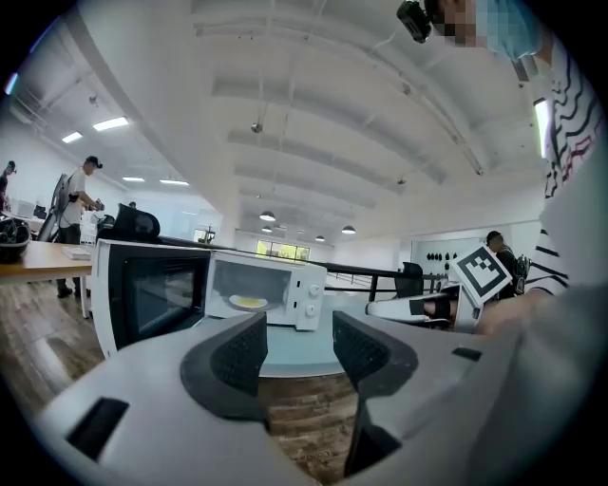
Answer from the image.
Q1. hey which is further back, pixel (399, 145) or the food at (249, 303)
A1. pixel (399, 145)

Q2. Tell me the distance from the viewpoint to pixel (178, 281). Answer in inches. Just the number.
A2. 11.5

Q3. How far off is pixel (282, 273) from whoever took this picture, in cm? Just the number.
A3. 55.3

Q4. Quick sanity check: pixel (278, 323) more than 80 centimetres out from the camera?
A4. no

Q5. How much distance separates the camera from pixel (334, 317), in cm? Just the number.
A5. 9.2

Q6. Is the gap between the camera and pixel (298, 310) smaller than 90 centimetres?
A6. yes

